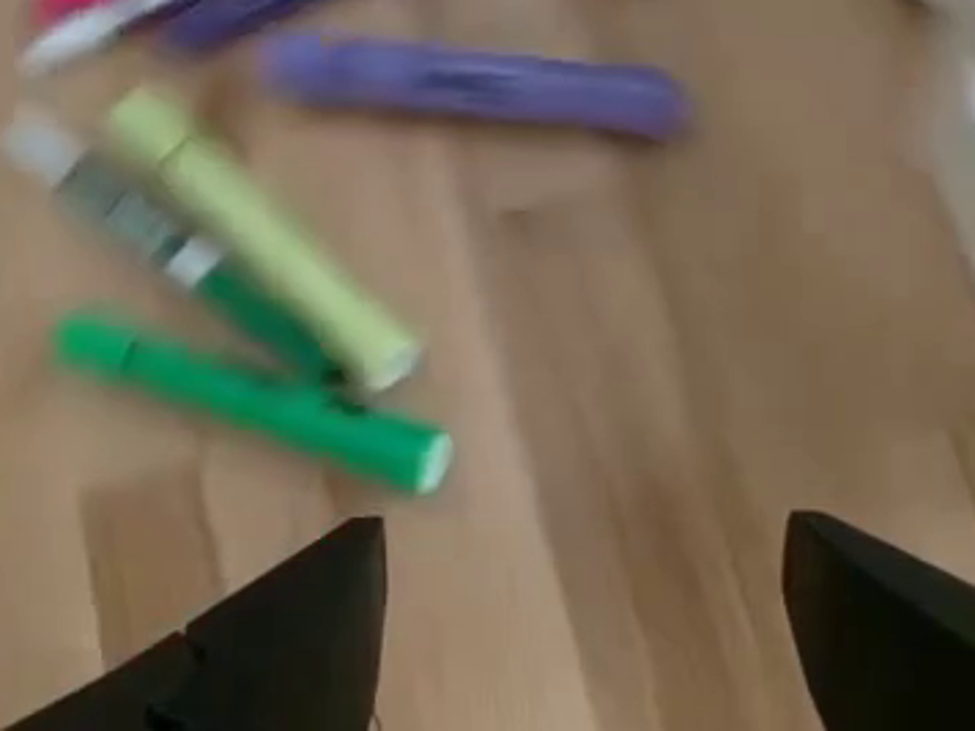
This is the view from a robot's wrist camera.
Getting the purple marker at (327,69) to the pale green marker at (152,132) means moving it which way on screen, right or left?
left
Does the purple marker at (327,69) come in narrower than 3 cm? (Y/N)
Y
